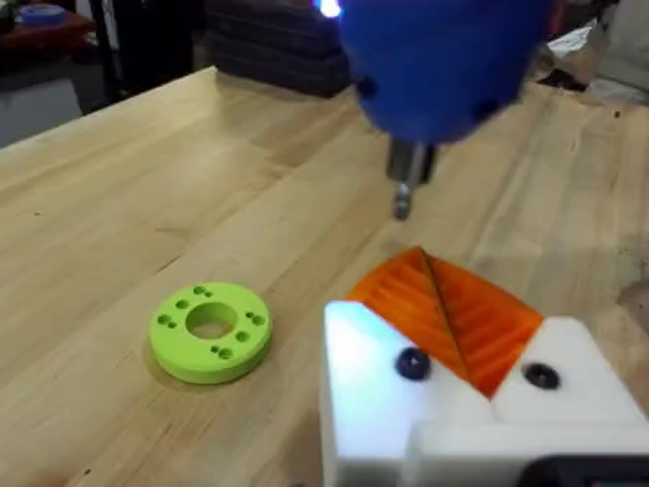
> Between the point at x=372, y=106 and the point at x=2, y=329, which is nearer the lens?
the point at x=372, y=106
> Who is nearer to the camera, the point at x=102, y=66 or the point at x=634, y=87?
the point at x=634, y=87
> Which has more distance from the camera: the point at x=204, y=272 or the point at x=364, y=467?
the point at x=204, y=272
